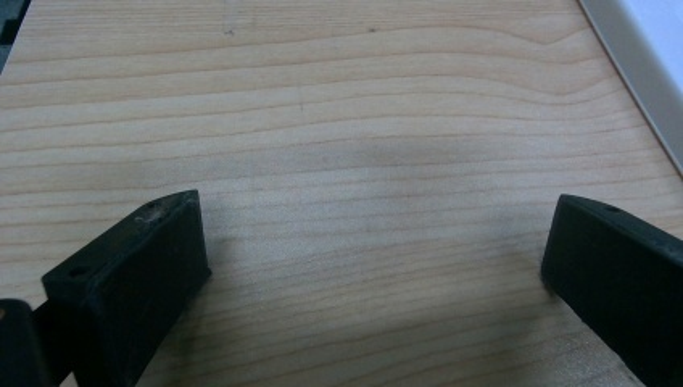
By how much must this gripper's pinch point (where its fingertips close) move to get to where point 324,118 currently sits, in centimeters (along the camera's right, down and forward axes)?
(-1.5, -3.3, 0.3)

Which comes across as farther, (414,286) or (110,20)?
(110,20)

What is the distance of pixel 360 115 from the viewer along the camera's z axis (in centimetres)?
11.7

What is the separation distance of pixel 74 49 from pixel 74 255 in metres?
0.110

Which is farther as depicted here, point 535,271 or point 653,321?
point 535,271

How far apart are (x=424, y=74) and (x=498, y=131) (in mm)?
33

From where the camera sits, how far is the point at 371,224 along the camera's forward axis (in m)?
0.101

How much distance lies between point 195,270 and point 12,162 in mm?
81

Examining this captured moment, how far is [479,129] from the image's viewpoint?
0.378ft

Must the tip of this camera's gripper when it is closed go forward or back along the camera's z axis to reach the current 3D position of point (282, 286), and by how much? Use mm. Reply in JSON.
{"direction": "back", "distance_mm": 20}

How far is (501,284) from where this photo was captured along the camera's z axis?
9.4 centimetres

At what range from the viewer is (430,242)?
0.324 feet

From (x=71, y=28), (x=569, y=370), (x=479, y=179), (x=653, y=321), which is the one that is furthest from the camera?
(x=71, y=28)

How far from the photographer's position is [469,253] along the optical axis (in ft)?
0.319

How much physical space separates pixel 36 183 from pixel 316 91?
0.301ft

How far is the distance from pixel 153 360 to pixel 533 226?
10.8 cm

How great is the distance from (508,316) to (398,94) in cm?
7.7

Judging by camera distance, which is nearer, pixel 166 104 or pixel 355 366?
pixel 355 366

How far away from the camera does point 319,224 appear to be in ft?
0.331

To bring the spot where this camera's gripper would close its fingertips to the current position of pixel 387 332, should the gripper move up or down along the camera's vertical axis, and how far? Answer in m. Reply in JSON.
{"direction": "down", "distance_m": 0.028}

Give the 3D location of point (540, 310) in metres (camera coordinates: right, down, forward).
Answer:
(0.052, 0.031, 0.091)

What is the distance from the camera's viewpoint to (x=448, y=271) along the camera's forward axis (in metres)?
0.095

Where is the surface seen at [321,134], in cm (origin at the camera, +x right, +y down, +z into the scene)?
(-0.7, -1.9, 11.4)

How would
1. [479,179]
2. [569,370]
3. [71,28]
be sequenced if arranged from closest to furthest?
[569,370]
[479,179]
[71,28]

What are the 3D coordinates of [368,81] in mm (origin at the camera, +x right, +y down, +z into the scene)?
(9, -40, 123)

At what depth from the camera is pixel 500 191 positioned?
10.6 centimetres

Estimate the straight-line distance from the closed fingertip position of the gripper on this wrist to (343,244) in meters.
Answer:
0.019
